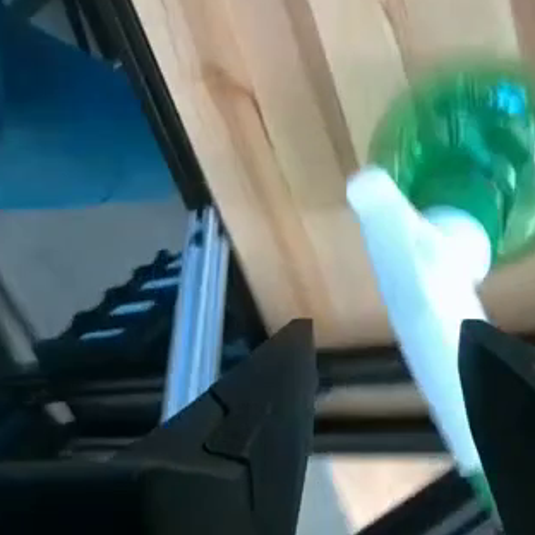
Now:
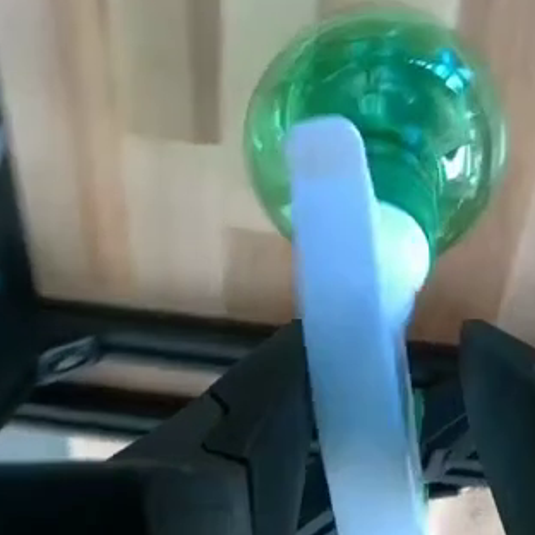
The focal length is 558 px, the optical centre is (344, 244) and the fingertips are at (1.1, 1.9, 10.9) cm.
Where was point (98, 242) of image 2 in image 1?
[307, 300]
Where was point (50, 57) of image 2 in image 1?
[242, 178]
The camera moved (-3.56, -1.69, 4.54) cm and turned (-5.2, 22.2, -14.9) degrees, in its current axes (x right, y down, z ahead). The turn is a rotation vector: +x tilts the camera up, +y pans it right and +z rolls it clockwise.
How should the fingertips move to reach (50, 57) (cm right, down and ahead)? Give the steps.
Match in image 1: (242, 178)
Lens distortion: small, but the shift is too small to rely on once the turn is undone
Depth by eye ≈ 19.9 cm
Right of the camera ≈ -10.6 cm
Down from the camera ≈ -6.8 cm
From the fingertips = (right, down, depth) - fingertips = (-10.6, -6.8, 19.9) - (1.1, 1.9, 10.9) = (-11.7, -8.7, 9.0) cm
Between the fingers? no
